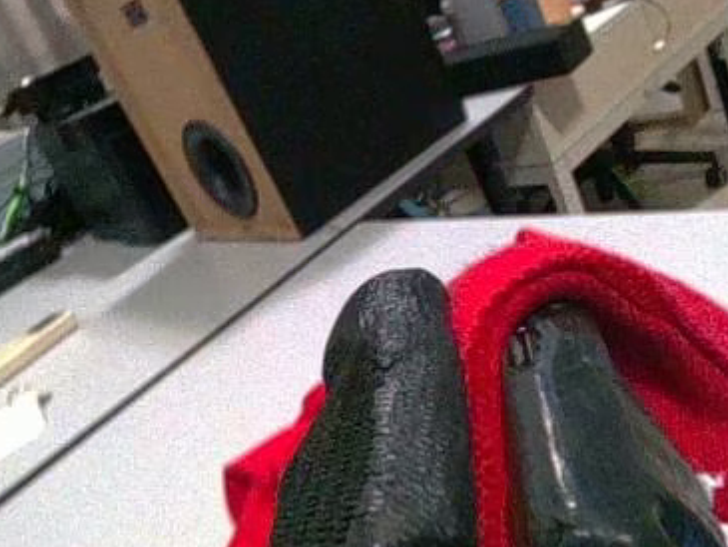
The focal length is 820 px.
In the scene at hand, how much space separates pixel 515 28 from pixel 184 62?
1.406 ft

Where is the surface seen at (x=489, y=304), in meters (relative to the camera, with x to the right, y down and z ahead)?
(0.013, 0.003, 0.081)

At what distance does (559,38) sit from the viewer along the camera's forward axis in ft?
2.85

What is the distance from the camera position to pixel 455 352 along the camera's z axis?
0.07m

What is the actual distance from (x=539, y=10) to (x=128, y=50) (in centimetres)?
50.6

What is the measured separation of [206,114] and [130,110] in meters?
0.14

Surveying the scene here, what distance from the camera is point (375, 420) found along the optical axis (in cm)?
6.6

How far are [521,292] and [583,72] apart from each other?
96.2 cm

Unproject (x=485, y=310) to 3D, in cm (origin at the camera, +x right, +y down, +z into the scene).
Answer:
(1.2, 0.4, 8.0)

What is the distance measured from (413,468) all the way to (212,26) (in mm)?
686

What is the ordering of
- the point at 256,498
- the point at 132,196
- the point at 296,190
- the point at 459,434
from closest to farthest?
the point at 459,434, the point at 256,498, the point at 296,190, the point at 132,196

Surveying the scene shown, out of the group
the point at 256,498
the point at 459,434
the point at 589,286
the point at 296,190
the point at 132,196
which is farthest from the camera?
the point at 132,196

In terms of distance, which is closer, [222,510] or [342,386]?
[342,386]

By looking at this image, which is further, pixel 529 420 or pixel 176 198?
pixel 176 198

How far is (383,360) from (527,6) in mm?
991

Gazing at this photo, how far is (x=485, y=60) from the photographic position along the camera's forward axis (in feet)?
3.04

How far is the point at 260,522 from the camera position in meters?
0.38

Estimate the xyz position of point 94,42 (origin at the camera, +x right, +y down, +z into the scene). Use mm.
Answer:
(-276, -237, 834)

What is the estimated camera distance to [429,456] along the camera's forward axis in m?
0.06

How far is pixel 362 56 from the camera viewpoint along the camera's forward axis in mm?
791

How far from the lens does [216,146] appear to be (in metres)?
0.79

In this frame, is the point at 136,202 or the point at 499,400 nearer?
the point at 499,400

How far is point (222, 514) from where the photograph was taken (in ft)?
1.44
